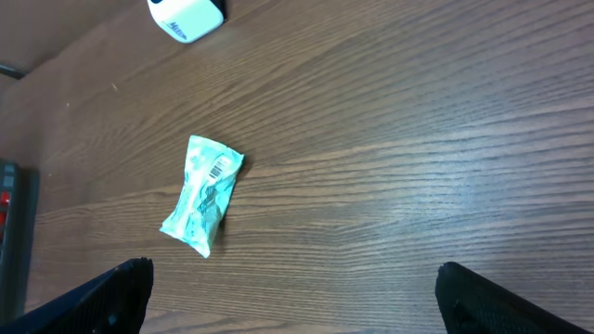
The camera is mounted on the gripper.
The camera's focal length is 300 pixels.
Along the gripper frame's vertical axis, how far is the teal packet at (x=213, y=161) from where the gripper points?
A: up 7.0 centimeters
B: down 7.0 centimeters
B
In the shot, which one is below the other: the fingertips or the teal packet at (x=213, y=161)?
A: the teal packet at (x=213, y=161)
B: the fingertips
B
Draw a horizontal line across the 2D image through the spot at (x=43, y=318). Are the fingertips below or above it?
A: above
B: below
A
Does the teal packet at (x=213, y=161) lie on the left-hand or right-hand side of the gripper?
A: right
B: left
B
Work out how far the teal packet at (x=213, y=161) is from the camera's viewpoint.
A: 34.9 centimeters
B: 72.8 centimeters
A
